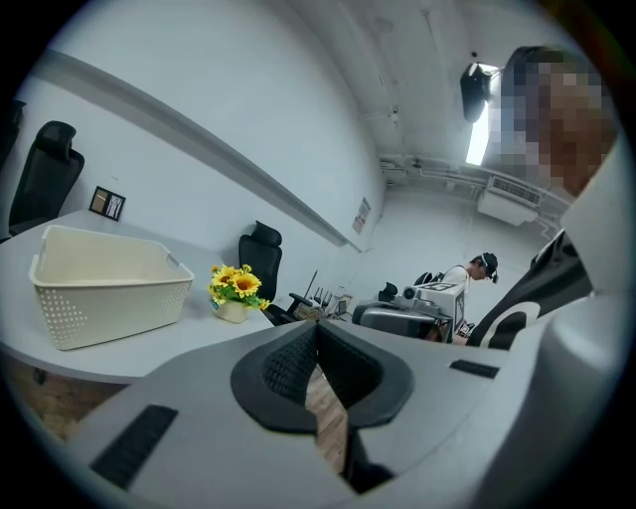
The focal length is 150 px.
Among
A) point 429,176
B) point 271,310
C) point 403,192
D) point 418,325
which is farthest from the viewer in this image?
point 403,192

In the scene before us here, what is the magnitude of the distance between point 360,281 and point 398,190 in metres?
2.031

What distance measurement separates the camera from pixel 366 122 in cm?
164.0

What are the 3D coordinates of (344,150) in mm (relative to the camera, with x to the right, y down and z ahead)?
(320, -1159, 1534)

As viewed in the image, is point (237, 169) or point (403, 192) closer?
point (237, 169)

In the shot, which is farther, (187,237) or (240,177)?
(240,177)

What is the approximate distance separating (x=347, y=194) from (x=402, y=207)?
4.978ft

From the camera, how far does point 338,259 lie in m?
2.404

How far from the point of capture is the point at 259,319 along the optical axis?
0.525m

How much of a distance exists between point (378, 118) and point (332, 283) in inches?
101.61

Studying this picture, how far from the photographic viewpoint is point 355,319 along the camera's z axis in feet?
0.551

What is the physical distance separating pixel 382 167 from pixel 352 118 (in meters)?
1.200

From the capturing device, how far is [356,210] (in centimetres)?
211.4

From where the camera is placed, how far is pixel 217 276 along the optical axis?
1.358 feet

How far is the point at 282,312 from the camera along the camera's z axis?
1.264 m

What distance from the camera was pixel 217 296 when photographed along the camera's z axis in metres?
0.379

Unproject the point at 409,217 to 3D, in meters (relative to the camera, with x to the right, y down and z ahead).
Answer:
(1.747, -0.624, 2.511)
